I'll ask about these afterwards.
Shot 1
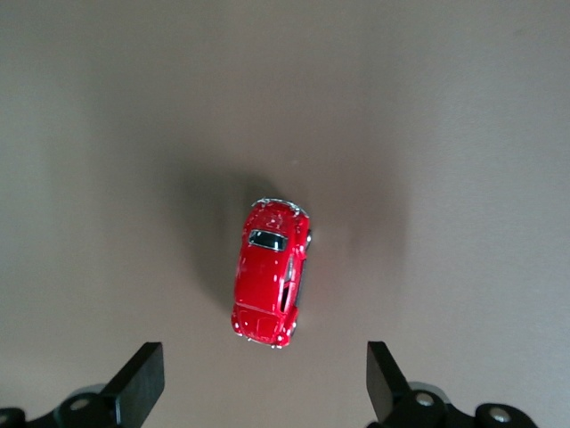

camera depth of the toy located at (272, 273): 21.3 cm
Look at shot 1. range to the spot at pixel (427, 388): 23.1 cm
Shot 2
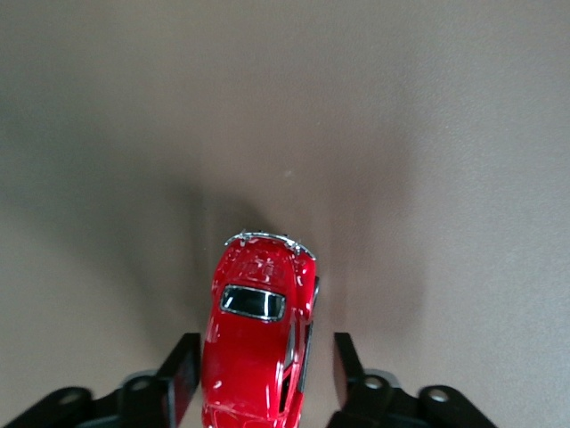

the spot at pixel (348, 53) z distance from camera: 12.9 cm
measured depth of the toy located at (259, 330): 12.5 cm
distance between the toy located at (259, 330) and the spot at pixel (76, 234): 11.4 cm
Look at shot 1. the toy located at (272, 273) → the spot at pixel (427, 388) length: 13.3 cm
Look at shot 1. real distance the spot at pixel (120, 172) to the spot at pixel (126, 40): 9.6 cm
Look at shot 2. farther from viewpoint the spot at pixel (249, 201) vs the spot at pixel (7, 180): The spot at pixel (7, 180)
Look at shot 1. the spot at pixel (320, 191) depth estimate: 22.8 cm
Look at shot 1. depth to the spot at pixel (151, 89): 24.7 cm
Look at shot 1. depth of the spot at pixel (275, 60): 21.8 cm
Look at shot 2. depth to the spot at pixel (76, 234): 17.4 cm
